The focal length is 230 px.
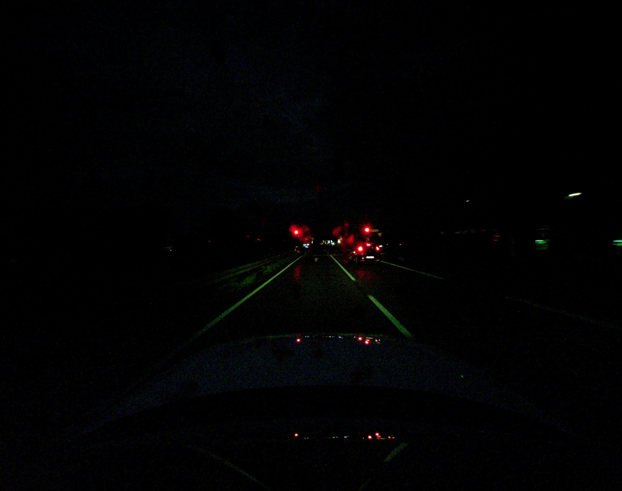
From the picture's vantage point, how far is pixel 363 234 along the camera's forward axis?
34.8 meters

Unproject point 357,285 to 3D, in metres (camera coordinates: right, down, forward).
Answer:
(1.48, 1.46, 8.20)

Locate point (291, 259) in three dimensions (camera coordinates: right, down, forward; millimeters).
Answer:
(-2131, 1416, 21198)

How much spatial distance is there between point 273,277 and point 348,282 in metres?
3.56

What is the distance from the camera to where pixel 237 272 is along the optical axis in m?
8.73

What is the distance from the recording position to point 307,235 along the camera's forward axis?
60.1m

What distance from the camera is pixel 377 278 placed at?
9.70 meters

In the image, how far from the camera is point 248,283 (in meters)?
8.37

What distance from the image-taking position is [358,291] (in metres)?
7.15

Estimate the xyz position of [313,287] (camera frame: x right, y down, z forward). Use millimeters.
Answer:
(-45, 1478, 8093)

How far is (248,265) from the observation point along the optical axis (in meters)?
10.4

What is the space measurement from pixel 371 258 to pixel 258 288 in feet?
30.4

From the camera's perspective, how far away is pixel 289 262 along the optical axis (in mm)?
18335

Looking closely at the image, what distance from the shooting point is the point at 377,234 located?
34.8 meters
